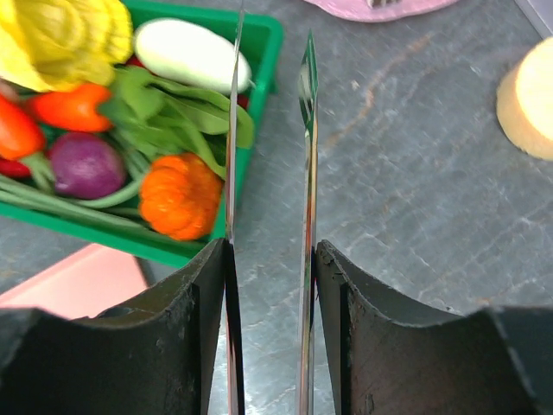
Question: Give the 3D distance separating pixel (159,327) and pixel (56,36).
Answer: 35.5 centimeters

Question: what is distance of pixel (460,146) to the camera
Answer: 33.3 centimeters

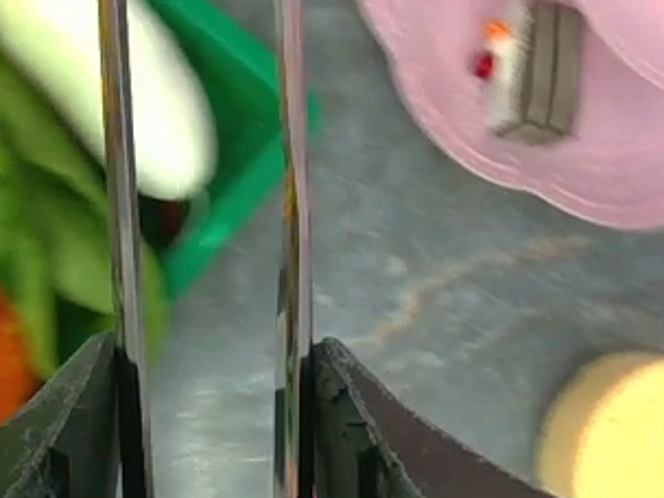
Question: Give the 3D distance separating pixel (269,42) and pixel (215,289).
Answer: 12.4 centimeters

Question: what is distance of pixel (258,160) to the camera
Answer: 35.0 centimeters

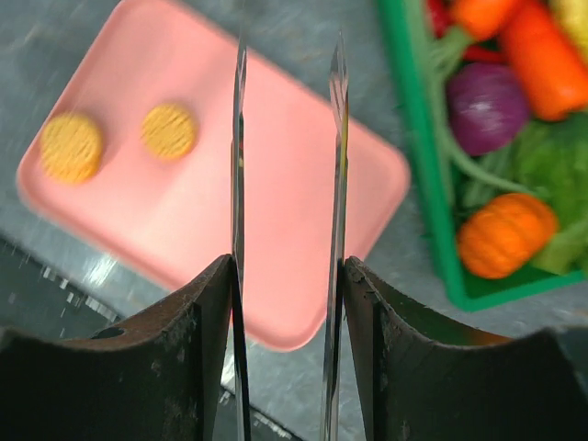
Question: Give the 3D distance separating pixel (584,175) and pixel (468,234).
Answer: 9.3 centimeters

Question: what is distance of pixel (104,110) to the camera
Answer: 32.4 centimeters

